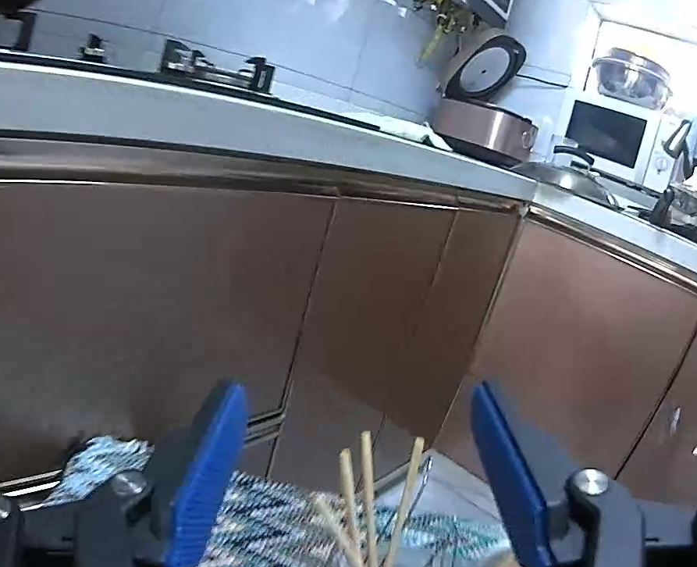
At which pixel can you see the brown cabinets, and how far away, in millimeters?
(54, 300), 336 millimeters

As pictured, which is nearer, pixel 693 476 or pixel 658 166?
pixel 693 476

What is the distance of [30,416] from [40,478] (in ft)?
0.265

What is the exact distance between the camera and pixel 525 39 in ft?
4.750

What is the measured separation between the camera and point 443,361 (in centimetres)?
98.7

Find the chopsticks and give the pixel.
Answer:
(371, 505)

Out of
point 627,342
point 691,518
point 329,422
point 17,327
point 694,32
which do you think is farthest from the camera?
point 694,32

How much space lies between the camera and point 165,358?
0.450m

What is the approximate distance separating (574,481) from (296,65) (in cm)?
116.0

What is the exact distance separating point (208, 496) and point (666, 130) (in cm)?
152.3

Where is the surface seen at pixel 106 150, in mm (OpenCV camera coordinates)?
(-183, -98, 319)

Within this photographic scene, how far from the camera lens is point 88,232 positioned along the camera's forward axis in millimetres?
338

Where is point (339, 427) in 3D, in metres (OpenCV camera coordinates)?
(-0.016, 0.241, 0.777)

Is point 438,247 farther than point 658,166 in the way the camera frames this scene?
No

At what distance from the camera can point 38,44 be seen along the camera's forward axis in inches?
25.39

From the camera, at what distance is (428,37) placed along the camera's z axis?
1356 mm

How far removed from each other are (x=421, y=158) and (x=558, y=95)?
1106 mm

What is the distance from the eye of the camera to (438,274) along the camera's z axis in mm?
800

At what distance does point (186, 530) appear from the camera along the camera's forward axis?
7.4 cm
